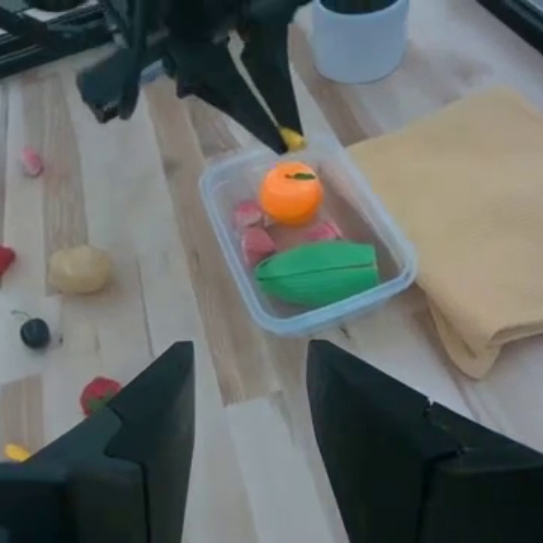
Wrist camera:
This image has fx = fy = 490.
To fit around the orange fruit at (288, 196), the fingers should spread five centimetres.
